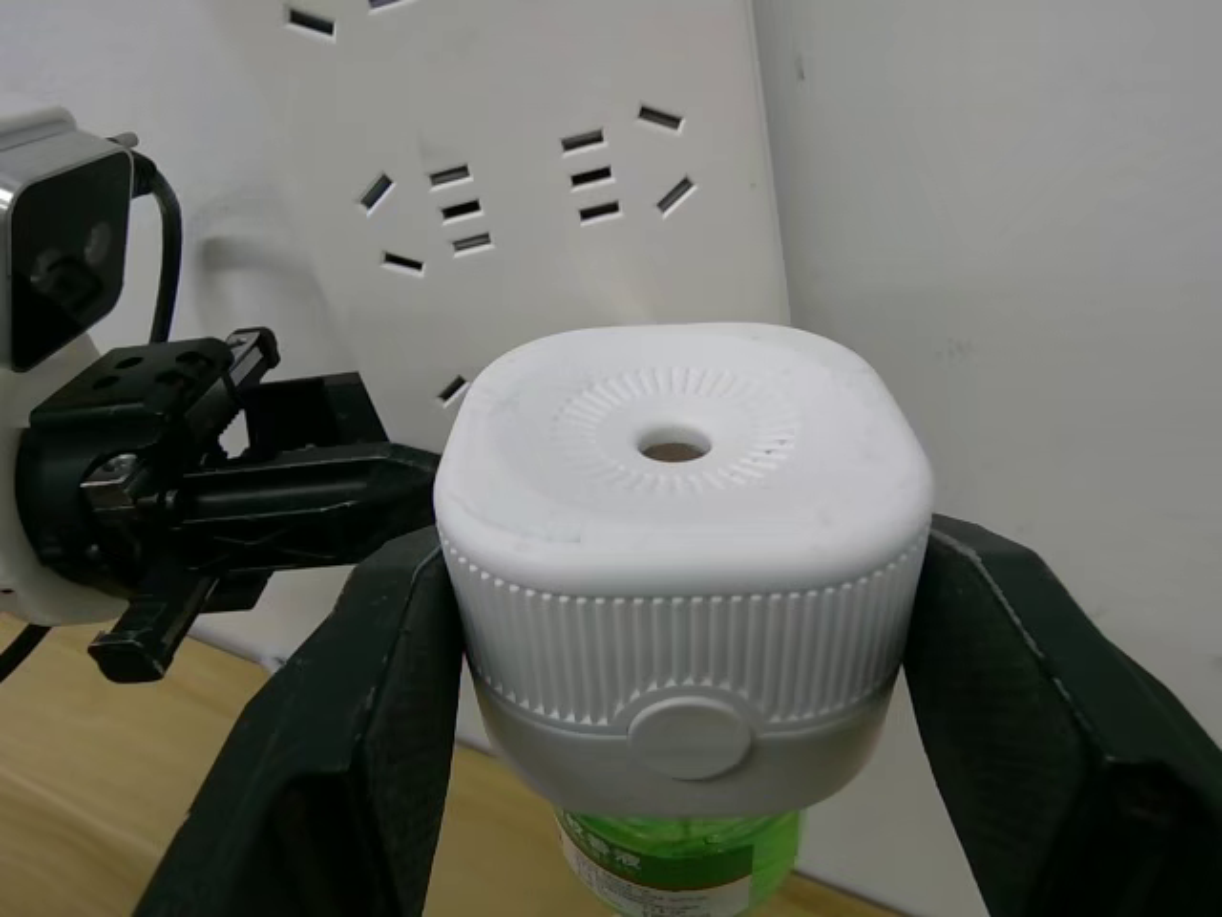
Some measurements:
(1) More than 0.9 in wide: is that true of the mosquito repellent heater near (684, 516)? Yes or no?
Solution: yes
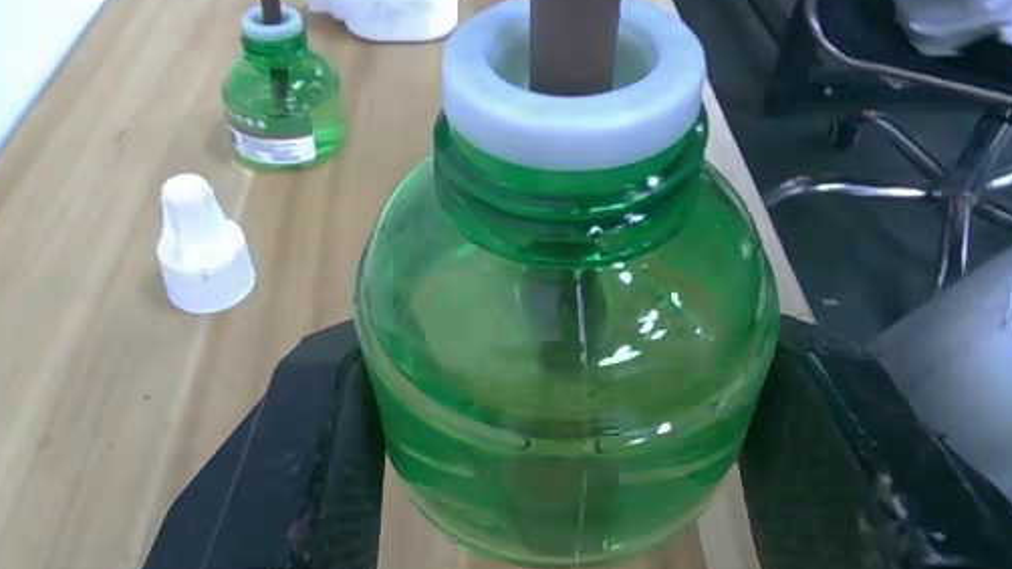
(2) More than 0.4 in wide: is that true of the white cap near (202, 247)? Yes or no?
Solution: yes
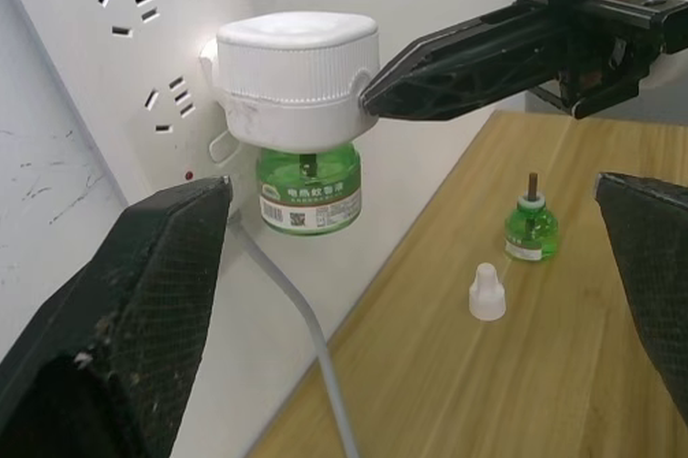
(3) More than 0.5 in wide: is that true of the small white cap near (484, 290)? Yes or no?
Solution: yes
